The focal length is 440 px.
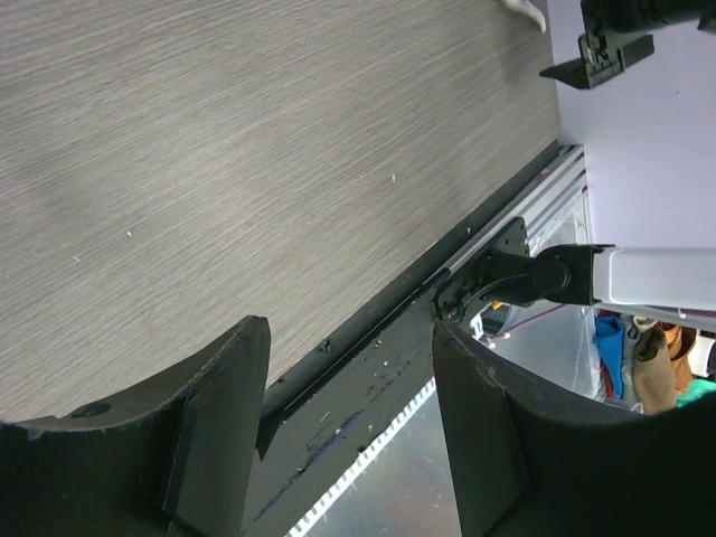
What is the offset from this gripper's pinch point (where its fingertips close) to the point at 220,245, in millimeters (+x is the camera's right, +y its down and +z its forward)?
(-102, -38, 186)

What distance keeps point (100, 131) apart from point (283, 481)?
13.02 inches

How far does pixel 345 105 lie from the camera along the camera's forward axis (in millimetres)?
389

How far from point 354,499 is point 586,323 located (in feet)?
1.893

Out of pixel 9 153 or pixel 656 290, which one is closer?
pixel 9 153

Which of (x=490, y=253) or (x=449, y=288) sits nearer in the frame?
(x=449, y=288)

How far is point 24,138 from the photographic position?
0.811ft

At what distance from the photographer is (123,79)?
274 mm

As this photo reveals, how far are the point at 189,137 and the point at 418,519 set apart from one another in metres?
0.534

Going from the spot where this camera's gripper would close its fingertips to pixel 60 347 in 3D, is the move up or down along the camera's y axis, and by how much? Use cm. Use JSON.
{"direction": "down", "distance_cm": 3.0}

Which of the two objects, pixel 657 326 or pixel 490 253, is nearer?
pixel 490 253

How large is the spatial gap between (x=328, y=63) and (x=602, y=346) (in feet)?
2.587

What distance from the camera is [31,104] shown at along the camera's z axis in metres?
0.247

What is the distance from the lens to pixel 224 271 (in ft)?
1.115

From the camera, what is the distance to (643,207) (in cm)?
69.2

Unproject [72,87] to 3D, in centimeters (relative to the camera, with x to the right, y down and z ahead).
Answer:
(-17.0, -10.9, 25.7)

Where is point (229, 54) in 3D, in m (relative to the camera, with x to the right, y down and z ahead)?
(-0.093, -0.157, 0.315)

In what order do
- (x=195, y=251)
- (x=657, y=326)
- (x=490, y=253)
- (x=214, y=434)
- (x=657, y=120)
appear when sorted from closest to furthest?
(x=214, y=434) → (x=195, y=251) → (x=490, y=253) → (x=657, y=120) → (x=657, y=326)

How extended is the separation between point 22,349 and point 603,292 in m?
0.483

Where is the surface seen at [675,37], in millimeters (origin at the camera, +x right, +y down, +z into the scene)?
(396, -293, 545)

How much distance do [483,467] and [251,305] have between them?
11.51 inches

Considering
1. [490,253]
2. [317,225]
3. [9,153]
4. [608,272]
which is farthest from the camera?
[490,253]

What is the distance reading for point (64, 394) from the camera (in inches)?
11.06

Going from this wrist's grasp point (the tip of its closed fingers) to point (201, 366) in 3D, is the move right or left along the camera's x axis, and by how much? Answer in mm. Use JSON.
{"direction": "left", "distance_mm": 32}

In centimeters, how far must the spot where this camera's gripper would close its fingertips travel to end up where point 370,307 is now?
31.2

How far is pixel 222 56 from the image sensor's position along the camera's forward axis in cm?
31.2

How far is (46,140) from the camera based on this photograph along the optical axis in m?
0.254
